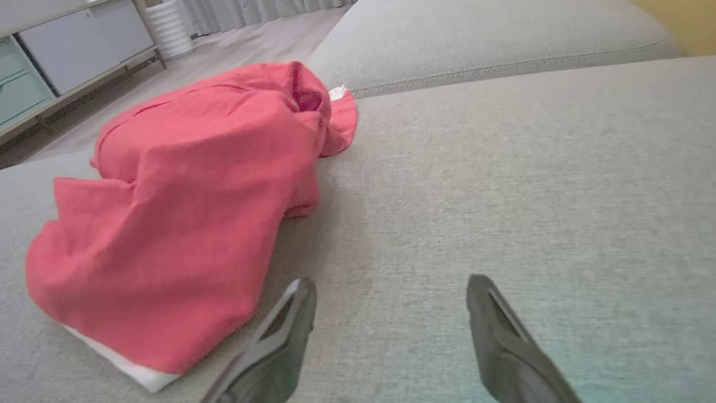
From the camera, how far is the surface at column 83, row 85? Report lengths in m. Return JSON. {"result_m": 2.250}
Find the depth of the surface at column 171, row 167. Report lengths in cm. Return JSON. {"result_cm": 14.6}
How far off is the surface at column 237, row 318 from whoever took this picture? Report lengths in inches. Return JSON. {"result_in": 5.7}
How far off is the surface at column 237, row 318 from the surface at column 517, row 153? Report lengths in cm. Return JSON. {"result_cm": 17.0}
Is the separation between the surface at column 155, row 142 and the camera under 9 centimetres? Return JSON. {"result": false}
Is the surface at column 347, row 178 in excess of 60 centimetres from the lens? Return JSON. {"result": false}
